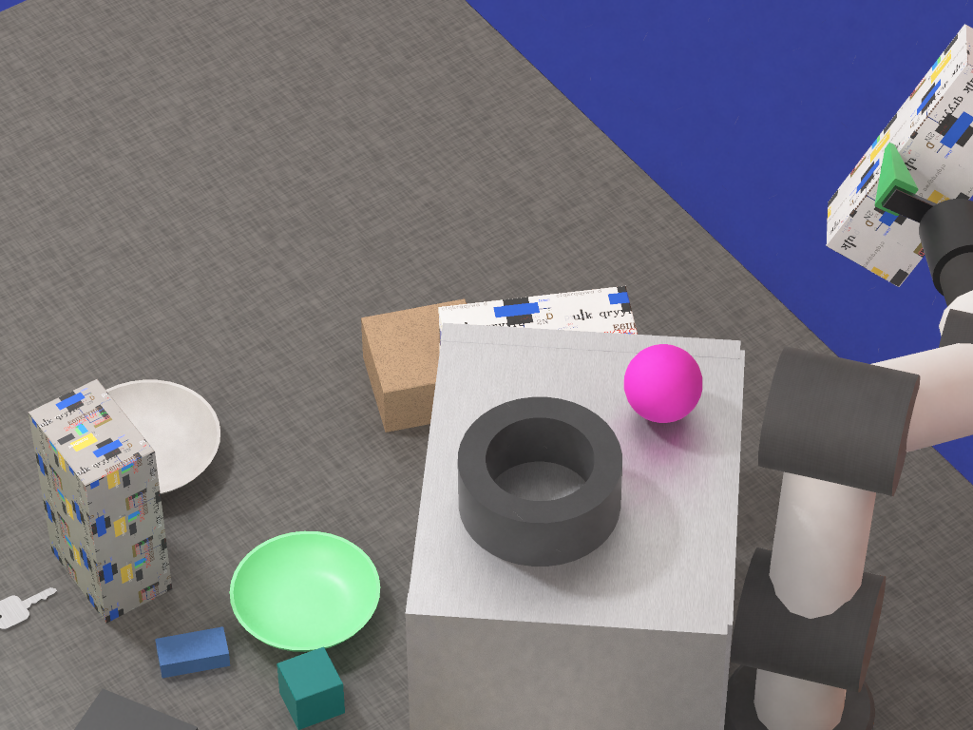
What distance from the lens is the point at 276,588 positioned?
8.663 ft

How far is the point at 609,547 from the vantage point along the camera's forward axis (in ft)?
7.46

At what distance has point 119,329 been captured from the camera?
2837 mm

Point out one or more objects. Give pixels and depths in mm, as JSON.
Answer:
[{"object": "box", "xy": [102, 500], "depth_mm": 2516}]

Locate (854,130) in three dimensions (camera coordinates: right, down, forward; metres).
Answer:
(0.474, -0.302, 4.195)

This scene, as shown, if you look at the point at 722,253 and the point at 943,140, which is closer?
the point at 943,140

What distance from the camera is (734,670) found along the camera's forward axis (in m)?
2.59

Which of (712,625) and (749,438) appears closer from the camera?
(712,625)

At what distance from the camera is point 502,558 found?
2.27 metres

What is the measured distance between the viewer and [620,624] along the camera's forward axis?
222.9 centimetres

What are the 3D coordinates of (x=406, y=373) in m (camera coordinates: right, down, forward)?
(-0.067, 0.007, 2.731)

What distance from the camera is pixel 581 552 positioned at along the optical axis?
226.4cm

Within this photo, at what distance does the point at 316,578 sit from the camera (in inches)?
104.23

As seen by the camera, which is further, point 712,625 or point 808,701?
point 808,701

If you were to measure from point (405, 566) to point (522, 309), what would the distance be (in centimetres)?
24.4

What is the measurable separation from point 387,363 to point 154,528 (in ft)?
0.90

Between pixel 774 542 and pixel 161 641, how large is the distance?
1.698ft

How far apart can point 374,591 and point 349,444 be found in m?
0.18
